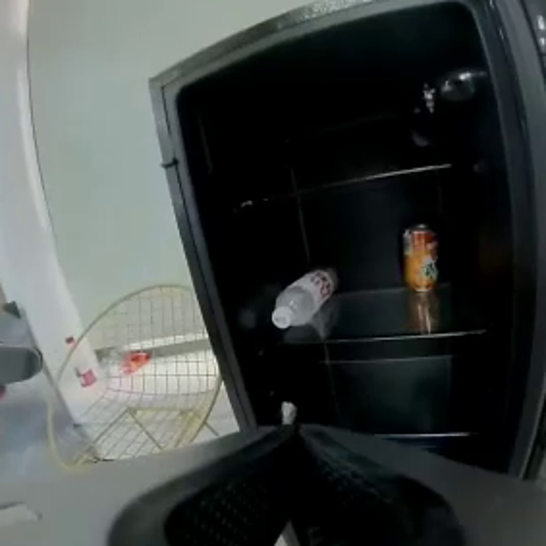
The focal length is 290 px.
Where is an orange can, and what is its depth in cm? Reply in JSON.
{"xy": [417, 240], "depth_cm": 48.0}
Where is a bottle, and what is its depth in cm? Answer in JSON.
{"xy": [311, 292], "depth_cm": 47.7}
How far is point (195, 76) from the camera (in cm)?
26.9
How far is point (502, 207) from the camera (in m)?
0.24
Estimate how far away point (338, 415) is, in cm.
69.8
